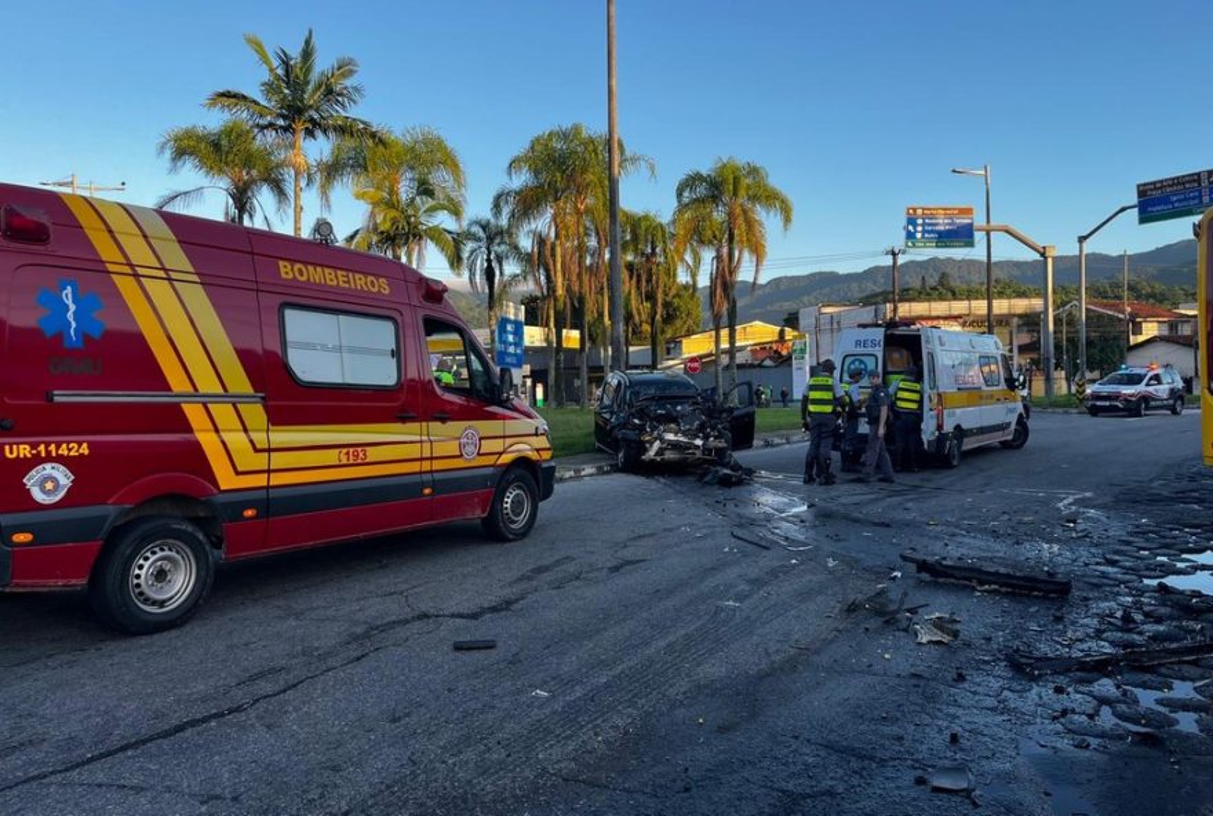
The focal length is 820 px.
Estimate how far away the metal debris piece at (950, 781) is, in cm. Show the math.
Endpoints: (927, 779), (971, 780)
True size: about 18.0 cm
Apparent size = sqrt((971 - 927)^2 + (780 - 779)^2) = 44 px
Distance from the camera = focal length * true size / apparent size = 820 * 18.0 / 44 = 335.5 cm
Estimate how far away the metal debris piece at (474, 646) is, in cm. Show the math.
Endpoints: (452, 646), (497, 644)
True size: about 27.6 cm
Apparent size = sqrt((497 - 452)^2 + (646 - 644)^2) = 45 px
Distance from the camera = focal length * true size / apparent size = 820 * 27.6 / 45 = 502.9 cm
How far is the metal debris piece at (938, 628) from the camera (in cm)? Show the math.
Endpoints: (911, 629), (960, 629)
True size: about 31.5 cm
Apparent size = 960 - 911 = 49 px
Distance from the camera = focal length * true size / apparent size = 820 * 31.5 / 49 = 527.1 cm
